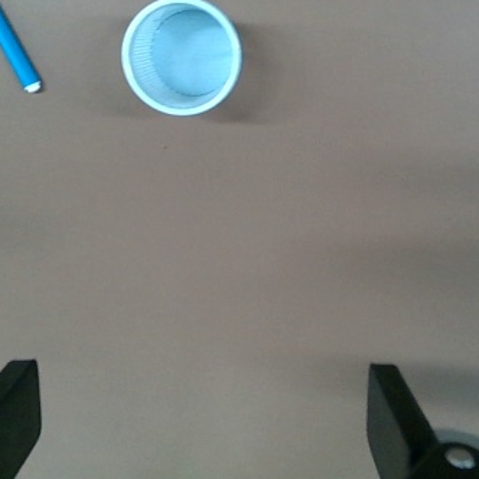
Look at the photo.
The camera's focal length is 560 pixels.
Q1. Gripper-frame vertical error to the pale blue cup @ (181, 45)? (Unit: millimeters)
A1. Move 136 millimeters up.

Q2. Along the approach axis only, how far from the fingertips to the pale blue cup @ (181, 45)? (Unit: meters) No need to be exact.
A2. About 0.37 meters along the axis.

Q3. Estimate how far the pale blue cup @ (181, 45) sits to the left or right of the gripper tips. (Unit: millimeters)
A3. Just about 47 millimeters to the left.

